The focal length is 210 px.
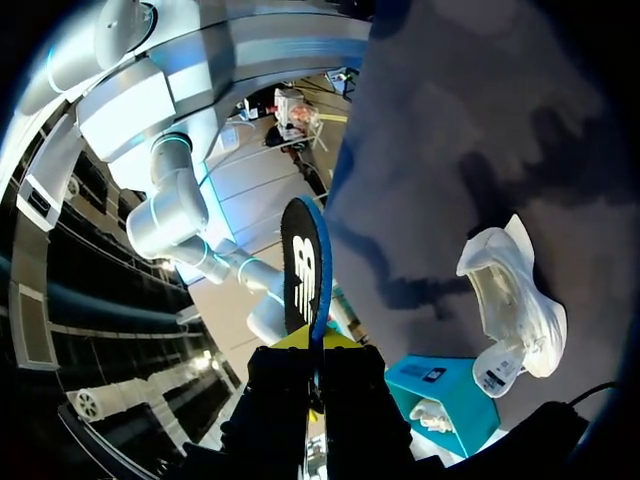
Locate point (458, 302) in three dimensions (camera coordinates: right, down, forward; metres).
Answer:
(0.296, 0.121, 0.364)

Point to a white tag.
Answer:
(489,376)

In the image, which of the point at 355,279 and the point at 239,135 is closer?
the point at 355,279

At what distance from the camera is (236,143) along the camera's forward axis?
255.8cm

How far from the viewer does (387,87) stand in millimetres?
294

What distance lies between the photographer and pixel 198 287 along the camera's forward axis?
1.932m

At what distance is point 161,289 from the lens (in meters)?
5.016

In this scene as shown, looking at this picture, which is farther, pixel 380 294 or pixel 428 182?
pixel 380 294

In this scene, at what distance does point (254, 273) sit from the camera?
0.551 meters

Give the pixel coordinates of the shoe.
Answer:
[520,301]

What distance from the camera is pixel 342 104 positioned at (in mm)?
1458

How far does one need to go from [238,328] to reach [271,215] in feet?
4.308

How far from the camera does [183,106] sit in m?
0.338

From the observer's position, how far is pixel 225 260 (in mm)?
600

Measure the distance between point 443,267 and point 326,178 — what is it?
2.169 meters

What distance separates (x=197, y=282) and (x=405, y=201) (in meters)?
2.163

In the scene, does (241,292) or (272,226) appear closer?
(241,292)

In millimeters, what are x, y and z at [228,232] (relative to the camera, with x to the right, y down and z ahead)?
(-812, -115, 1798)

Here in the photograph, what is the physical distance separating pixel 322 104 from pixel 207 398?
294.27 inches
